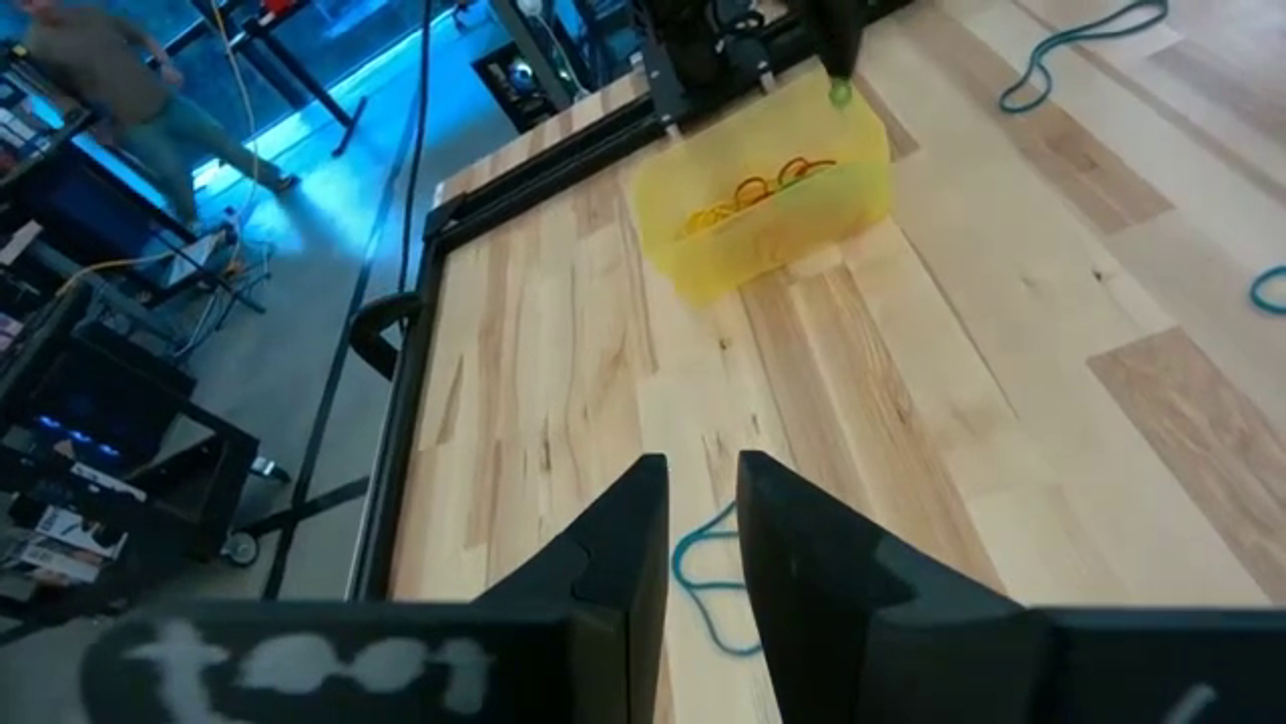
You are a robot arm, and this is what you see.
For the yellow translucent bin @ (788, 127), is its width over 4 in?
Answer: Yes.
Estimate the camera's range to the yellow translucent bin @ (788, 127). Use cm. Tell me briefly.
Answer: Seen from the camera, the yellow translucent bin @ (788, 127) lies at a depth of 54.0 cm.
